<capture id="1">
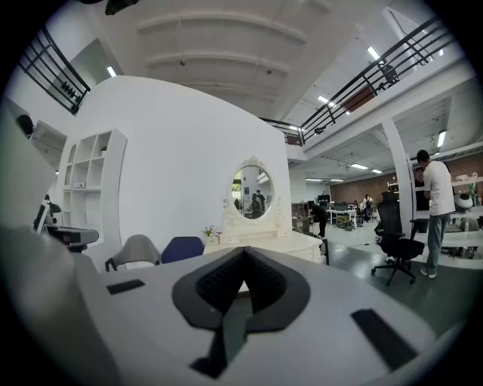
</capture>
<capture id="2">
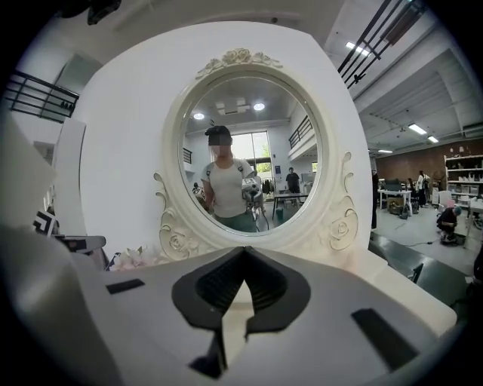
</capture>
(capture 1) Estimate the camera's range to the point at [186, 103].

about 109.8 centimetres

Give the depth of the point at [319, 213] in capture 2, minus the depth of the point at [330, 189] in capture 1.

-492.3 centimetres

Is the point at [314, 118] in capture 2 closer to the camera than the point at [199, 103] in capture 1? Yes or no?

yes

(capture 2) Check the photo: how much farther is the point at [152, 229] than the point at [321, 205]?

about 8.8 centimetres

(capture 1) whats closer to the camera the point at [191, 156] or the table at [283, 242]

the table at [283, 242]

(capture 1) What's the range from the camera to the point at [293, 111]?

about 416.8 centimetres

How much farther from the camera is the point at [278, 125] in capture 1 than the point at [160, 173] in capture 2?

320.7 centimetres

